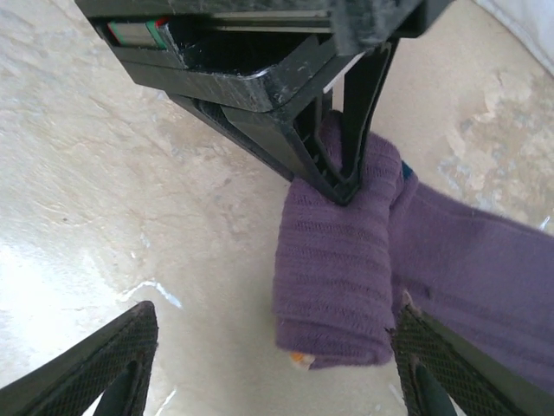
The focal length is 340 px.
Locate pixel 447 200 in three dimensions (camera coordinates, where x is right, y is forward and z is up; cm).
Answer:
(9.5, 18.5, 0.3)

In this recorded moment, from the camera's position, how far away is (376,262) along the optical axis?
0.440 feet

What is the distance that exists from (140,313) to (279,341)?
5.9 centimetres

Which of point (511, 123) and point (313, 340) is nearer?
point (313, 340)

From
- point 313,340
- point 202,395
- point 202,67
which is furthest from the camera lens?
point 202,395

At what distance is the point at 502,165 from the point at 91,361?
0.730ft

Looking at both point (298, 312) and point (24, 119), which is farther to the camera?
point (24, 119)

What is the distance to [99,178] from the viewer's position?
0.519 ft

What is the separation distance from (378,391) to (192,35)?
163mm

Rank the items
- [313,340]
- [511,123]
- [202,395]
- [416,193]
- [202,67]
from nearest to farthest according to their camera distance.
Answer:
1. [202,67]
2. [313,340]
3. [202,395]
4. [416,193]
5. [511,123]

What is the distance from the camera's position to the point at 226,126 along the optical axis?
0.113 meters

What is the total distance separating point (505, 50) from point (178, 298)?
0.249m

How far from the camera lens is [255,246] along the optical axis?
163 mm

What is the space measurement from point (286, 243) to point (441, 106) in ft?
0.448

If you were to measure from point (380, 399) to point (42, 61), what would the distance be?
230 mm

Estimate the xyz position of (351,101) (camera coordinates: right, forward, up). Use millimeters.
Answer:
(28, 126, 39)

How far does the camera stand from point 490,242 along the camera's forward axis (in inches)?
6.65

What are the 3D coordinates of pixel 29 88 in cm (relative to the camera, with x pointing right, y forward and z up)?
(-11.8, 16.2, 5.6)

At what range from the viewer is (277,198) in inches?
6.73

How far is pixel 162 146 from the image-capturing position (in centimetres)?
16.7

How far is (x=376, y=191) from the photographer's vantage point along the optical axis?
0.484 feet

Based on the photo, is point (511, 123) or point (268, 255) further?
point (511, 123)

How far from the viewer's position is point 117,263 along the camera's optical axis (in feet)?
0.496
